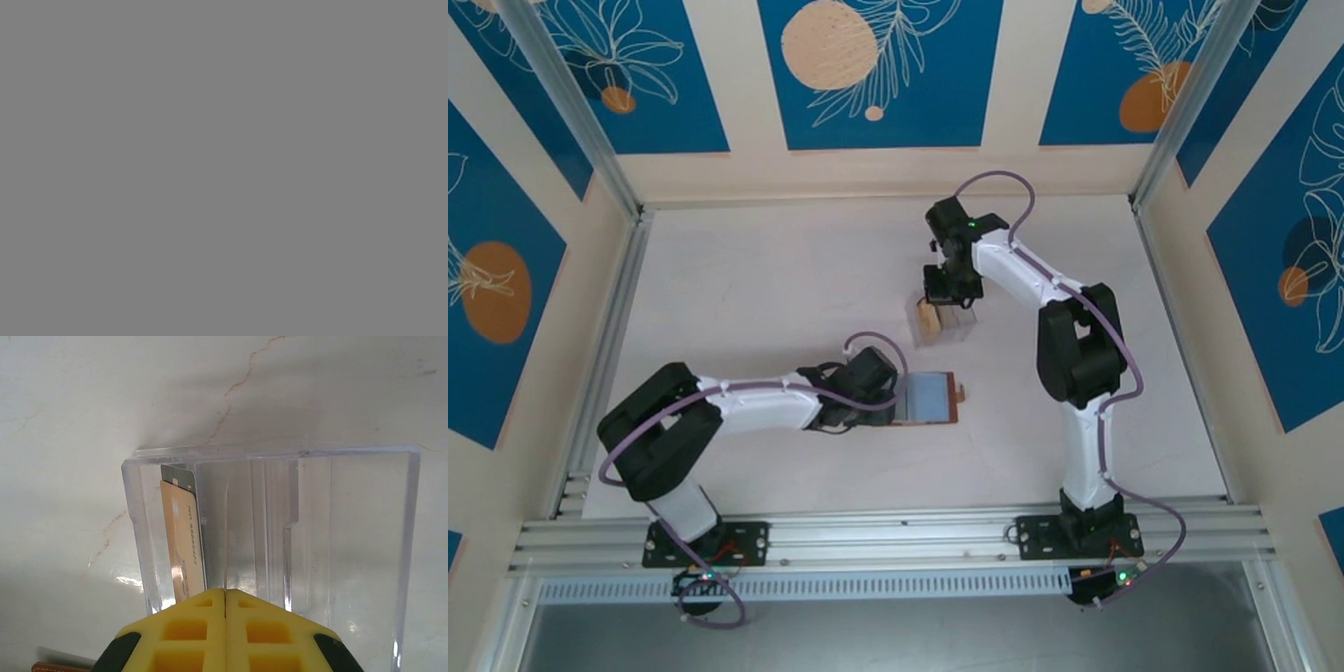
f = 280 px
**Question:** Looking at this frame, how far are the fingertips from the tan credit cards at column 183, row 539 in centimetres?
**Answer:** 3.4 cm

